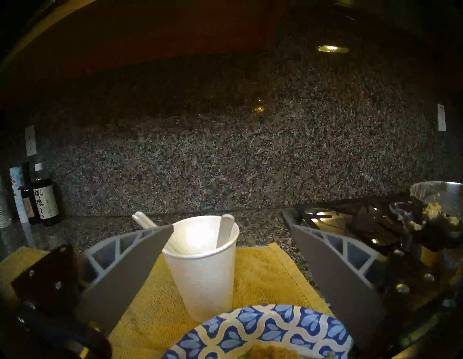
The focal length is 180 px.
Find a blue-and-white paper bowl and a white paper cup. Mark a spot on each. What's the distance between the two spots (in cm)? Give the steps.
Blue-and-white paper bowl: pixel (273, 323), depth ≈ 14.8 cm
White paper cup: pixel (202, 270), depth ≈ 16.0 cm
Offset in the image plane ≈ 8.3 cm
Depth offset = 16.0 - 14.8 = 1.2 cm
Distance = √(offset in the image plane² + depth offset²) = √(8.3² + 1.2²) = 8.4 cm
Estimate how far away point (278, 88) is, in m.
0.471
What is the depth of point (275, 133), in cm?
49.6
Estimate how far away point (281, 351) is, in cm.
13.5
